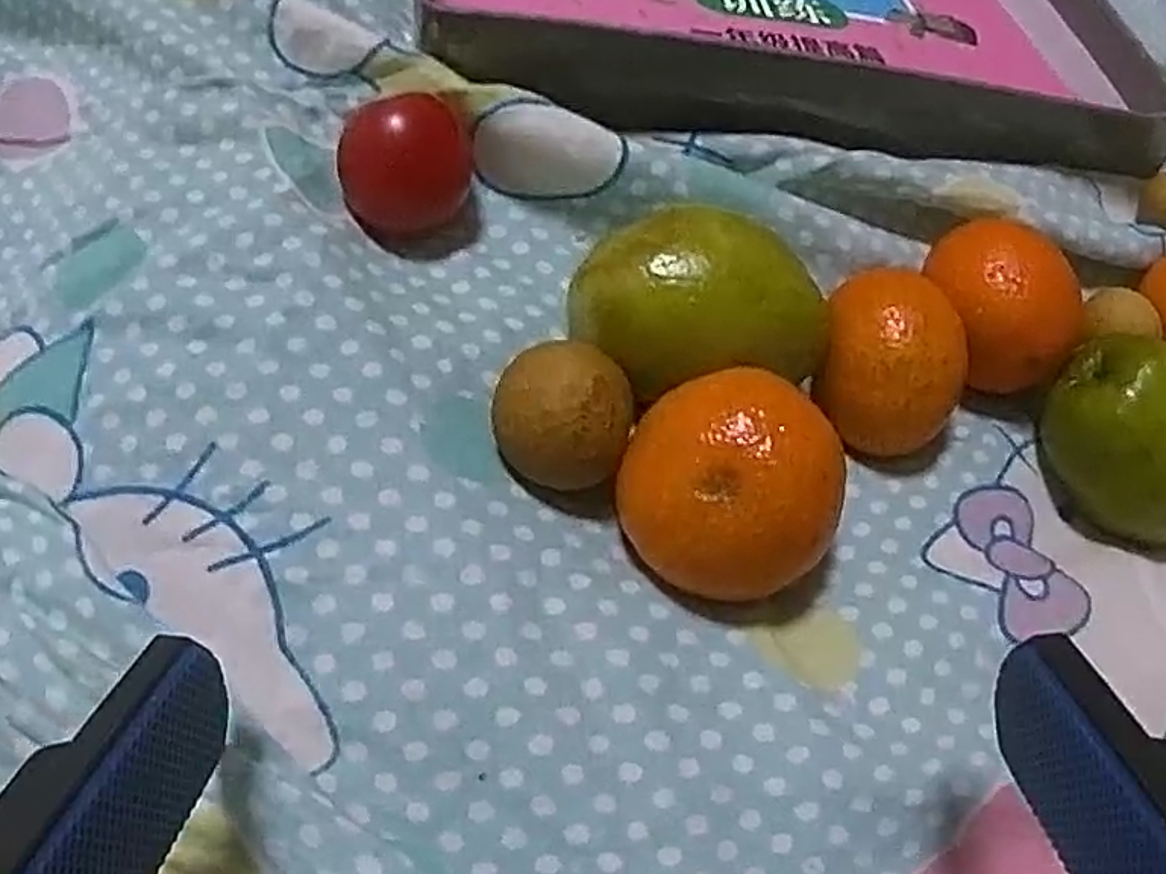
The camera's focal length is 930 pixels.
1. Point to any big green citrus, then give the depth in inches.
<698, 301>, 6.7 inches
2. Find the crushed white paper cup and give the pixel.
no crushed white paper cup visible
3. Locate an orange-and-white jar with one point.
no orange-and-white jar in this image
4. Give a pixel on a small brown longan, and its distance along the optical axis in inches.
<564, 414>, 6.2 inches
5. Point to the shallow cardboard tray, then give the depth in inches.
<789, 96>, 8.3 inches
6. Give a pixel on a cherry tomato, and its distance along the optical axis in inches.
<405, 164>, 7.1 inches
